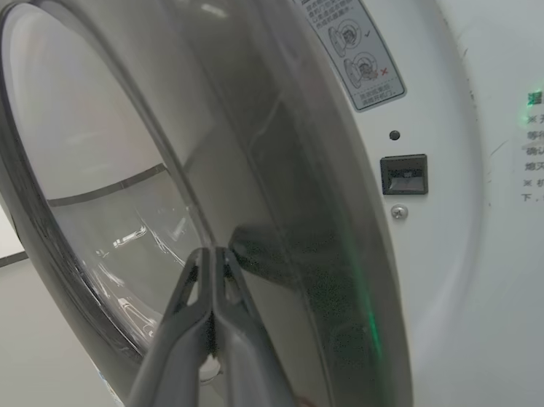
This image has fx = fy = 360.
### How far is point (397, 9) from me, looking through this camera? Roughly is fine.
approx. 16 centimeters

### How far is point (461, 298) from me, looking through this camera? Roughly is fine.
approx. 21 centimeters

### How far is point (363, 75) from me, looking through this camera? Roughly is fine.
approx. 18 centimeters

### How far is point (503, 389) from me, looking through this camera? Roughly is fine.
approx. 21 centimeters

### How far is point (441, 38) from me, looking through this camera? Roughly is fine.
approx. 16 centimeters

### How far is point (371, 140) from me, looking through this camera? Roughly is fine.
approx. 20 centimeters

